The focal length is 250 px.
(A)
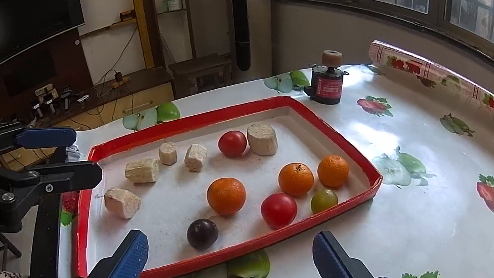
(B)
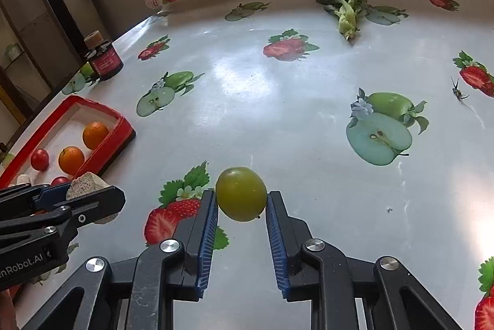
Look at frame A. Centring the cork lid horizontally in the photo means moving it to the left.
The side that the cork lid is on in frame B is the left.
